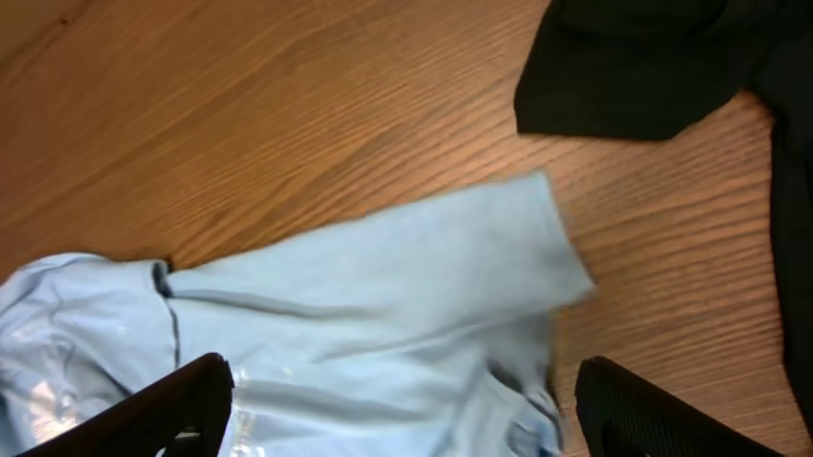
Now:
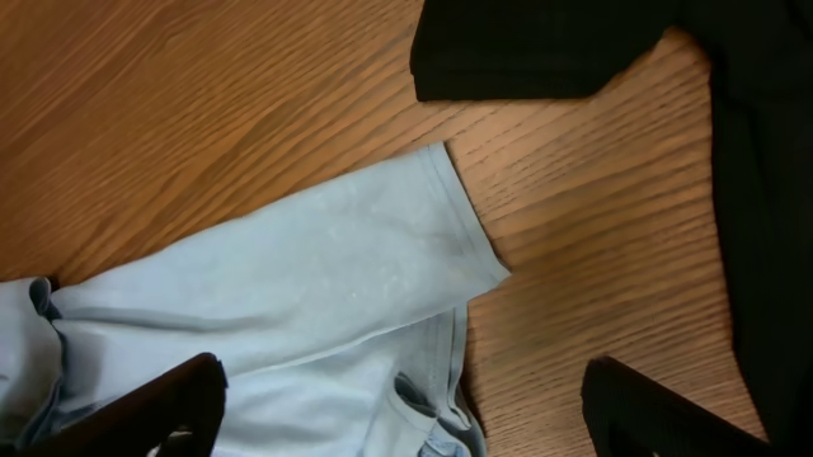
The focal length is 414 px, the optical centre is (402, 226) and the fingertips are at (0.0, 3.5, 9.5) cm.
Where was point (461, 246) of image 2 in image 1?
[551, 259]
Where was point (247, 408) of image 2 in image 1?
[343, 387]
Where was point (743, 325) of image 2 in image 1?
[793, 343]
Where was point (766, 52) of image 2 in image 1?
out of view
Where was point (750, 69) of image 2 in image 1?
[808, 127]
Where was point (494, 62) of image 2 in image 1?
[587, 107]
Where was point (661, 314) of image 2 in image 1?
[718, 327]
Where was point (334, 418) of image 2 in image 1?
[426, 400]
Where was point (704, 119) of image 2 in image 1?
[764, 165]
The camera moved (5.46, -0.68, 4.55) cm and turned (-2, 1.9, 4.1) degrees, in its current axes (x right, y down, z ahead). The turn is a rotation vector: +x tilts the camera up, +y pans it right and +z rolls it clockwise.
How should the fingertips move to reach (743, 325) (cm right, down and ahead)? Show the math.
In image 1: (793, 343)
Lens distortion: small
Corrected for the turn = (793, 343) rotated by (2, -1.9, -4.1) degrees = (771, 298)
Parallax in x = 771 − 743 = 28 px
Pixels from centre = 771 − 402 = 369 px
Depth = (focal length × move right − pixels from centre × move ahead) / parallax = (414 × 5.46 − 369 × 4.55) / 28 = (2260.44 − 1678.95) / 28 = 581.49 / 28 = 20.8 cm
Right of the camera ≈ 17.4 cm
Down from the camera ≈ 5.0 cm
From the fingertips = (right, down, depth) − fingertips = (17.4, 5.0, 20.8) − (0.0, 3.5, 9.5) = (17.4, 1.5, 11.3) cm
If I closed now, would that point be between the fingertips? no
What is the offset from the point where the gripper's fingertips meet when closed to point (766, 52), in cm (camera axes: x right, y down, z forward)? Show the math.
In image 1: out of view, so can't triangulate
Estimated depth ≈ 18.0 cm
Right of the camera ≈ 16.0 cm
Down from the camera ≈ -7.7 cm
From the fingertips = (right, down, depth) − fingertips = (16.0, -7.7, 18.0) − (0.0, 3.5, 9.5) = (16.0, -11.2, 8.5) cm
If I closed now, would that point be between the fingertips? no
